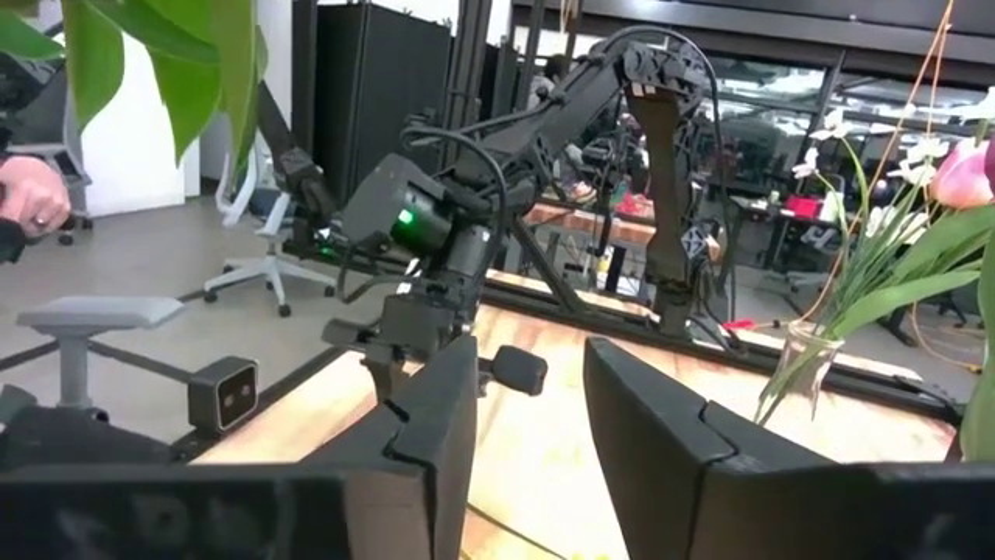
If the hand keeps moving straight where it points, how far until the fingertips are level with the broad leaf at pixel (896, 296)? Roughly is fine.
around 27 cm
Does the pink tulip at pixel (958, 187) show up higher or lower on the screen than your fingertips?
higher
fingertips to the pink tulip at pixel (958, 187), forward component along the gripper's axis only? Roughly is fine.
around 26 cm
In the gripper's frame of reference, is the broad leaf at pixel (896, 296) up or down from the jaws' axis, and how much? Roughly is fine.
down by 10 cm
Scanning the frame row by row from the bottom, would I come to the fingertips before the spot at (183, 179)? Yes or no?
yes
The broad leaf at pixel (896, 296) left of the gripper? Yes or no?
no
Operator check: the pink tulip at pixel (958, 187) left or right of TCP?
right
